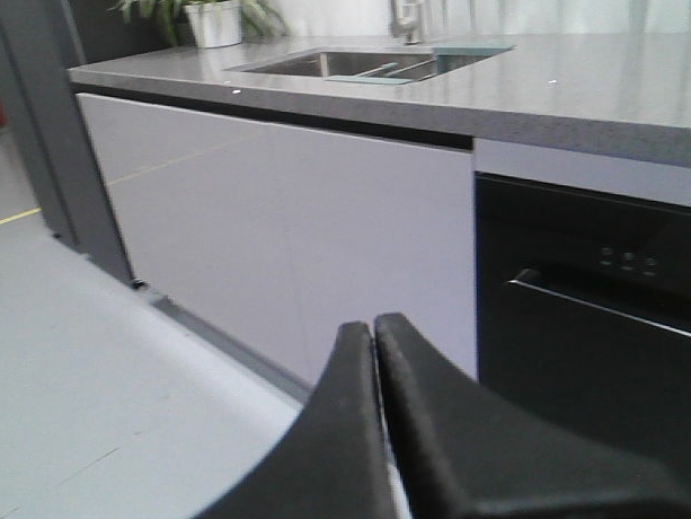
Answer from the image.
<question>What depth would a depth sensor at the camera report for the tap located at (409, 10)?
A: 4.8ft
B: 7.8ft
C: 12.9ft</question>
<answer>A</answer>
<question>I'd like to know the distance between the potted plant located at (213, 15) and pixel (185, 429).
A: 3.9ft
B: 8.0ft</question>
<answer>A</answer>
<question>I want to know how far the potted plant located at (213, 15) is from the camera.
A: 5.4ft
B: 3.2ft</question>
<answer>A</answer>
